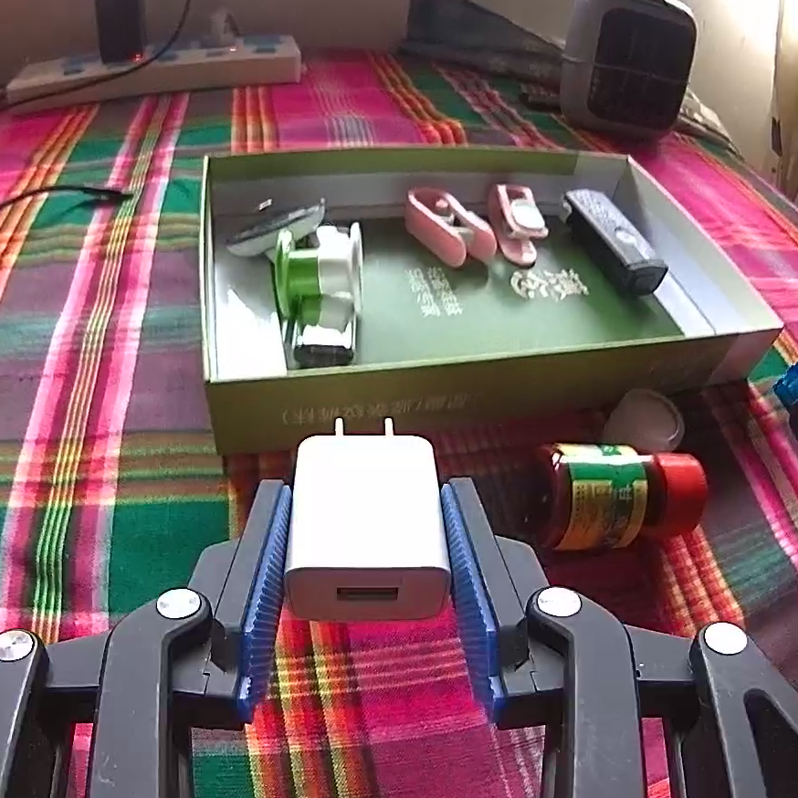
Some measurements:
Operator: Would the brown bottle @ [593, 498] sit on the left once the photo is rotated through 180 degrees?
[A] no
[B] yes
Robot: B
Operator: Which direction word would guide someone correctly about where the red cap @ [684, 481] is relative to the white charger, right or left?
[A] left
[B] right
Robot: B
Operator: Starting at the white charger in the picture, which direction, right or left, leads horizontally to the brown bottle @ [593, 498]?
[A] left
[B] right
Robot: B
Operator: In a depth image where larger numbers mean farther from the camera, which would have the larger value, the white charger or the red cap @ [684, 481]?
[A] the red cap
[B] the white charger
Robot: A
